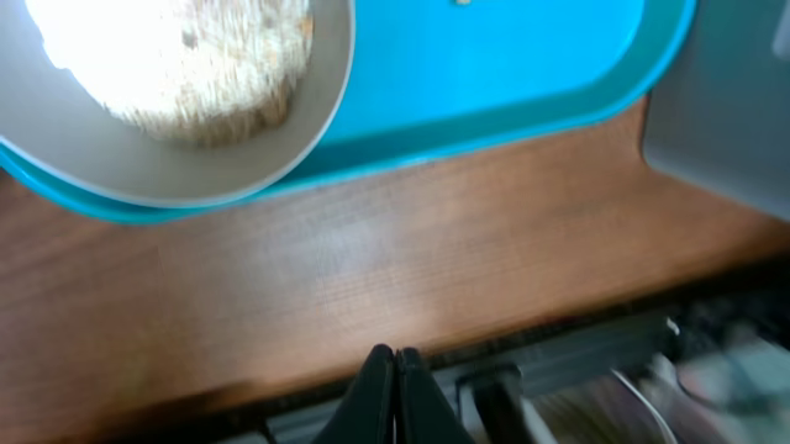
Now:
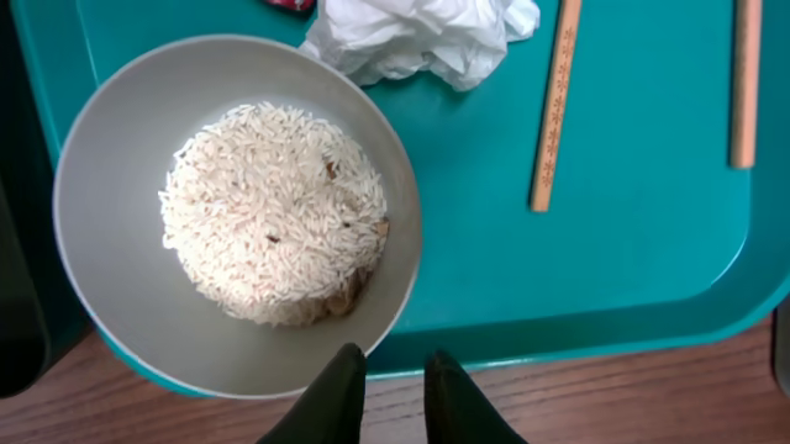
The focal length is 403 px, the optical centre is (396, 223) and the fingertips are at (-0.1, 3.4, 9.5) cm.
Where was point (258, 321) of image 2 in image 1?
[190, 142]
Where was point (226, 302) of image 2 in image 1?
[149, 126]
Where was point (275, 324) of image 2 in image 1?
[209, 144]
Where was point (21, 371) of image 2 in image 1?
out of view
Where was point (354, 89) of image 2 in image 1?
out of view
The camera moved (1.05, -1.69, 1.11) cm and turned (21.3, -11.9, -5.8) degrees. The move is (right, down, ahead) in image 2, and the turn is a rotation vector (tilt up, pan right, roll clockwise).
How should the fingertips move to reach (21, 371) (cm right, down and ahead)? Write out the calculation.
In image 1: out of view, so can't triangulate
Estimated depth ≈ 15.7 cm
Right of the camera ≈ -14.8 cm
Down from the camera ≈ 5.9 cm
From the fingertips = (right, down, depth) - fingertips = (-14.8, 5.9, 15.7) - (-0.1, 3.4, 9.5) = (-14.7, 2.5, 6.2) cm
Would the fingertips close on that exact spot? no
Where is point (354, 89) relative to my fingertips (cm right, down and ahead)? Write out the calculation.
In image 1: out of view, so can't triangulate
Estimated depth ≈ 12.3 cm
Right of the camera = (x - centre x) * depth / focal length = (354 - 396) * 12.3 / 403 = -1.3 cm
Down from the camera = (y - centre y) * depth / focal length = (89 - 223) * 12.3 / 403 = -4.1 cm
From the fingertips = (right, down, depth) - fingertips = (-1.3, -4.1, 12.3) - (-0.1, 3.4, 9.5) = (-1.2, -7.5, 2.8) cm
Would the fingertips close on that exact spot? no
